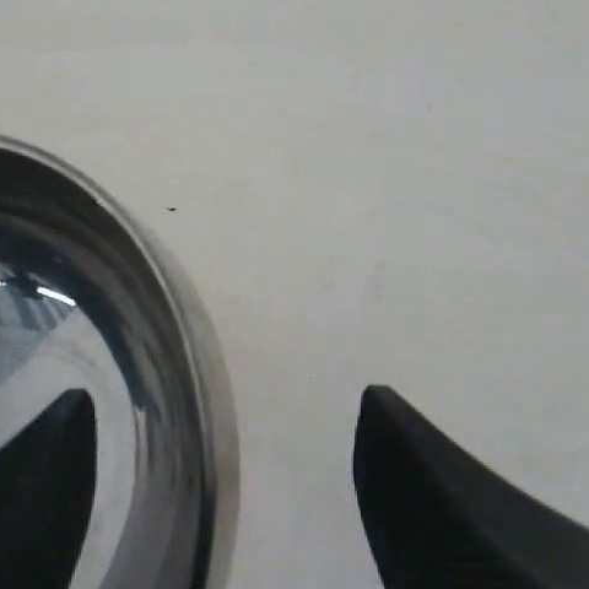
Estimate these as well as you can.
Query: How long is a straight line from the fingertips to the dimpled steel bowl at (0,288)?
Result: 3.9 inches
